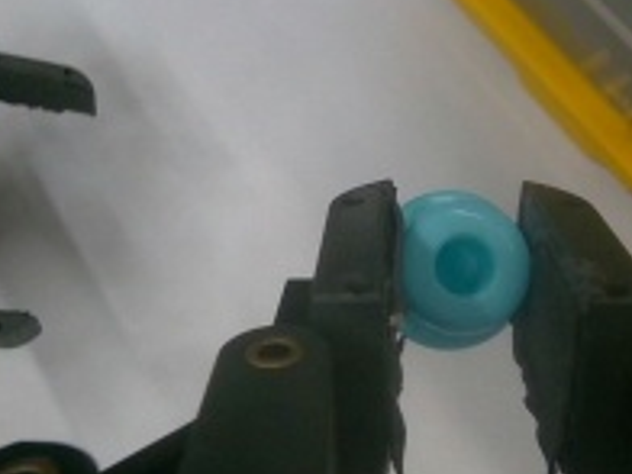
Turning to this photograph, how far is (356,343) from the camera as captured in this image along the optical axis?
0.250 feet

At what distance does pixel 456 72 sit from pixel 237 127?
11.3cm

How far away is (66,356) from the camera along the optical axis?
33.5 centimetres

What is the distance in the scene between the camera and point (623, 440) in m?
0.076

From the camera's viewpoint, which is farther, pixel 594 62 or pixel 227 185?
pixel 227 185

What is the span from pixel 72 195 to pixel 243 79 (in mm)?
103

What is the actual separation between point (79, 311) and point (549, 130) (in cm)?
23.8

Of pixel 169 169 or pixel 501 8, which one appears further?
pixel 169 169

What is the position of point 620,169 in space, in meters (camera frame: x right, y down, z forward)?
(0.133, -0.029, 0.292)

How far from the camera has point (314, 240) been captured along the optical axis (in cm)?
32.9

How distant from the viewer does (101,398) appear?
1.068 ft

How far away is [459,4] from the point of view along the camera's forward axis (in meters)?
0.341

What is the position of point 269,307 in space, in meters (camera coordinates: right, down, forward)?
(-0.020, 0.032, 0.324)

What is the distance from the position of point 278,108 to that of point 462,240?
27.2 cm

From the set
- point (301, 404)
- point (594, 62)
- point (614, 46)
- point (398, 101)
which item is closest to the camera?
point (301, 404)

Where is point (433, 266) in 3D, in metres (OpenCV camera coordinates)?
(0.016, 0.004, 0.093)

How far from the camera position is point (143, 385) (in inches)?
12.74

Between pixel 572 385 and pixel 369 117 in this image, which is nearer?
pixel 572 385

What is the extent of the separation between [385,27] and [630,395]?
310 millimetres

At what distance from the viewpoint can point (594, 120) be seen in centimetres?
29.6

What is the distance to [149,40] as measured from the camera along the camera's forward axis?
1.250 feet

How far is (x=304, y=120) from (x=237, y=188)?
0.156 ft

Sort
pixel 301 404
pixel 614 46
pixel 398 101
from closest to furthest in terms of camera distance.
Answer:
pixel 301 404 → pixel 614 46 → pixel 398 101
